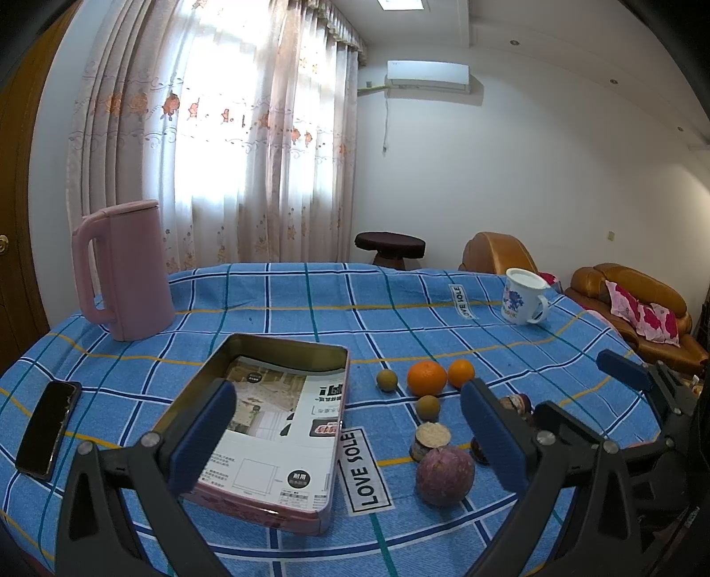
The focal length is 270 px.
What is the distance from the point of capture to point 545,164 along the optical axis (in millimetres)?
1812

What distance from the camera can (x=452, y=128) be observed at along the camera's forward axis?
6.689 feet

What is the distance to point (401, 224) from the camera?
255.7 cm

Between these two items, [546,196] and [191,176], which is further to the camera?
[546,196]

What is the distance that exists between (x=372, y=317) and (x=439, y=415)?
0.23 metres

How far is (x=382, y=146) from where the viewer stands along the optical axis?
2336mm

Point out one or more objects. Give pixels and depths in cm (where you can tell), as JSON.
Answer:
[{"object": "black phone", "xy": [47, 428]}, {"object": "stool", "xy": [389, 249], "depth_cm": 214.6}, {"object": "pink kettle", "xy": [122, 271], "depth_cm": 30.2}, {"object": "pink tin box", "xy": [284, 515], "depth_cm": 12.9}, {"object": "purple passion fruit", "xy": [445, 476], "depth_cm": 15.7}]

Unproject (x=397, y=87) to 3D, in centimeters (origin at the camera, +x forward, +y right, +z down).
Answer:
(204.1, 50.0, -215.4)

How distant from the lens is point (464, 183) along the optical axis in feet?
7.24

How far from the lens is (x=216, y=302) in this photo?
1.522ft

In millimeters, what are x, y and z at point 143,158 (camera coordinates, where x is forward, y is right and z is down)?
(693, -762, -545)

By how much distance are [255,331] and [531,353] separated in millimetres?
464

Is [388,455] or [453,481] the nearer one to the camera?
[453,481]

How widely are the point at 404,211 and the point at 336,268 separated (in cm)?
221.4

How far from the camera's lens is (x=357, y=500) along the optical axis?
0.17 meters

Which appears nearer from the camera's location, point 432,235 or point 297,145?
point 297,145

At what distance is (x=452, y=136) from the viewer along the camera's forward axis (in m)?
2.07

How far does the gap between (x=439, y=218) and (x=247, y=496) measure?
2633 millimetres
